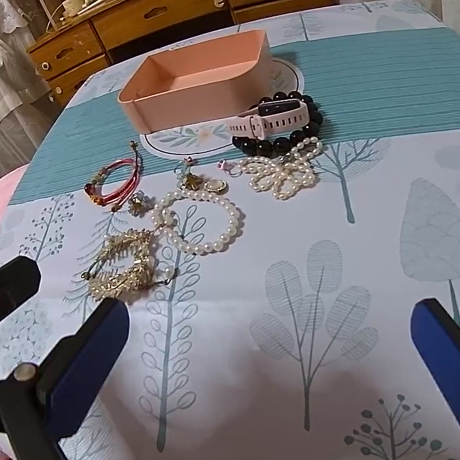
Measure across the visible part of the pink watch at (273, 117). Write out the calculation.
Actual span ≈ 7.1 cm
Edges: (228, 130), (308, 109)
Apparent span = √((308 - 228)² + (130 - 109)²) = 83 px
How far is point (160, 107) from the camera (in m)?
0.339
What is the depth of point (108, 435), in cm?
16.4
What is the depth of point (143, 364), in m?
0.195
